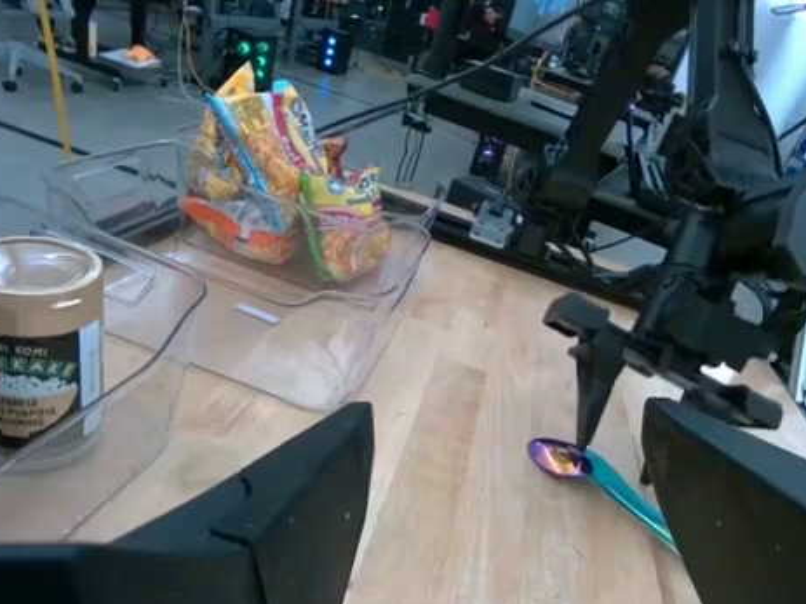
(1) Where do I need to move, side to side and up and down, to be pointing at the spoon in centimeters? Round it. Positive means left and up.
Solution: (-8, -20)
